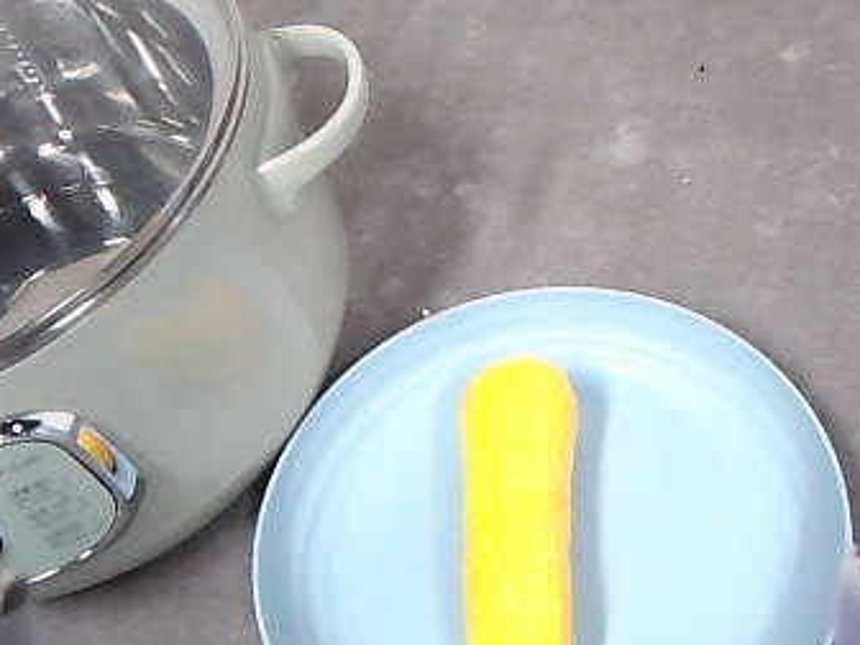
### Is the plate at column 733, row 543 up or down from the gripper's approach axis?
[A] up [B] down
B

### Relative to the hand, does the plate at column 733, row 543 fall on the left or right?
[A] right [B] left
A

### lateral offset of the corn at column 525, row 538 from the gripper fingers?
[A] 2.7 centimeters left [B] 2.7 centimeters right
B

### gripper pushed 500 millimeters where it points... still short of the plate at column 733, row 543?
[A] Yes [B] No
B

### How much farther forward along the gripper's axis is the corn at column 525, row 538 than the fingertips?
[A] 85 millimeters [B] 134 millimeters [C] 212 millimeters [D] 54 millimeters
C

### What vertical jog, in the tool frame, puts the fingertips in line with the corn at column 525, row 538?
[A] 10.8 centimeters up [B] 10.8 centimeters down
B

